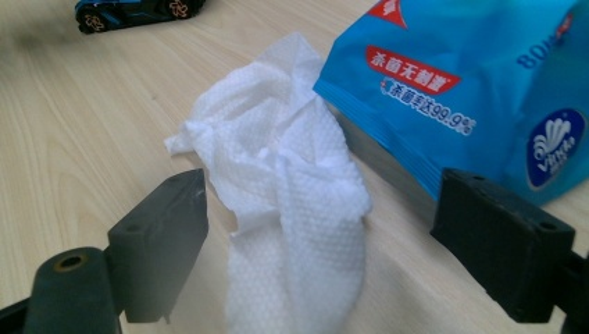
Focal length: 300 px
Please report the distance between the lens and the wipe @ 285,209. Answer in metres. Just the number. 0.139
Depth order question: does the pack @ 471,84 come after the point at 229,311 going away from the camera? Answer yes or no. no
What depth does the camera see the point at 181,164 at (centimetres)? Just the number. 19.2
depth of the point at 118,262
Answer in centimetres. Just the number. 6.3
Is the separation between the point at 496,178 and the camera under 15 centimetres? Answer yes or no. yes
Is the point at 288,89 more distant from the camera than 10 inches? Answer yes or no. no
